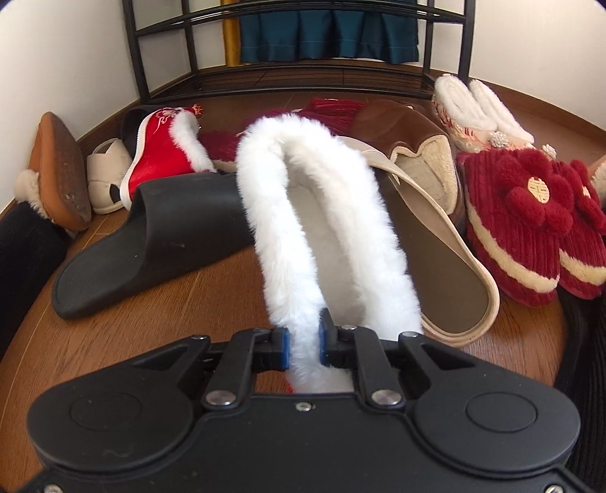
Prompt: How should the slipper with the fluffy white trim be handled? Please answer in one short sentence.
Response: It should be held gently but securely by its edge so that the soft trim is not pulled or damaged.

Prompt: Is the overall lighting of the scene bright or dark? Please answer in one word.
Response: Bright

Prompt: Which one is closer to the lens, the black slide at [152, 235] or the red shoe at [159, 152], in this image?
Response: black slide

Prompt: What is the depth value of the floor at [189, 303] in millimeters?
Response: 230

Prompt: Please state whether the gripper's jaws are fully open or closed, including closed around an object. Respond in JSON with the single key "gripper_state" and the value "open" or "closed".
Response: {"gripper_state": "closed"}

